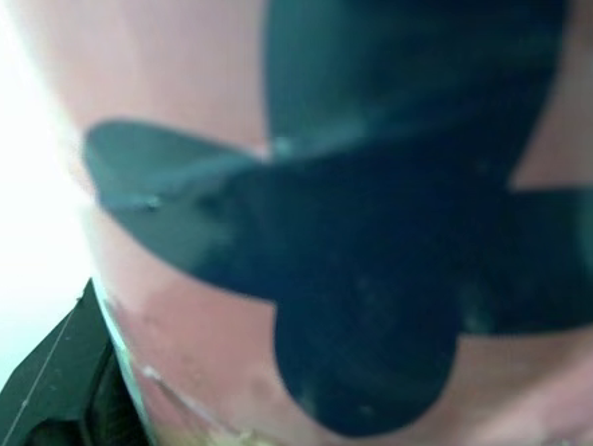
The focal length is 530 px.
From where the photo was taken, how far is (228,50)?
0.044 m

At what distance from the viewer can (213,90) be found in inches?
1.79

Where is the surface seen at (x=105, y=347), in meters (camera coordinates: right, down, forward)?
(-0.024, 0.016, 0.068)

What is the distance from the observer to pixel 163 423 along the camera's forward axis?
0.219ft

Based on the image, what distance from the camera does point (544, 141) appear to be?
0.044 m

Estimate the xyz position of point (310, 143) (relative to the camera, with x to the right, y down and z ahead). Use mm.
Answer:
(1, -7, 45)

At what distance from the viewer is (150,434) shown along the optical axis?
0.234 feet

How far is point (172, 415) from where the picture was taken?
6.4 cm

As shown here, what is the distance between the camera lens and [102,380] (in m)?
0.064

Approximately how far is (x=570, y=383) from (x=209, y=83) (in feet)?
0.160

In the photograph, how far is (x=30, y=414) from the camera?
0.061 meters

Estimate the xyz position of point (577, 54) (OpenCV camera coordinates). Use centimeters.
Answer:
(2.3, -1.4, 4.1)

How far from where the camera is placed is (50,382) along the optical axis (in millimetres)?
64

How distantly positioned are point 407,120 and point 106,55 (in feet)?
0.090
